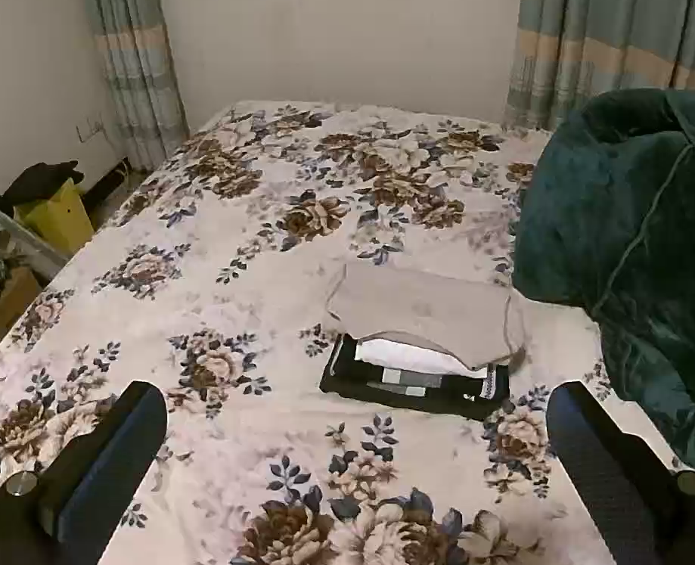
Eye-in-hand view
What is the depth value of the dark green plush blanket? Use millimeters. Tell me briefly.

The range from the camera to the dark green plush blanket is 763 millimeters.

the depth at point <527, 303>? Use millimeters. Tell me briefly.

Relative to the camera, point <527, 303> sits at a depth of 932 millimeters.

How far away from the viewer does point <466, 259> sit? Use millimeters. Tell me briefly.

From the viewpoint of this photo, point <466, 259> is 1027 millimeters away.

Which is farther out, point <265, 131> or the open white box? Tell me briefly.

No open white box in view, so I can't say.

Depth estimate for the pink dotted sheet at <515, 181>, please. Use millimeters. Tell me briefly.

I can't answer that: there isn't a pink dotted sheet in the photo.

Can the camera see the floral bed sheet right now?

Yes

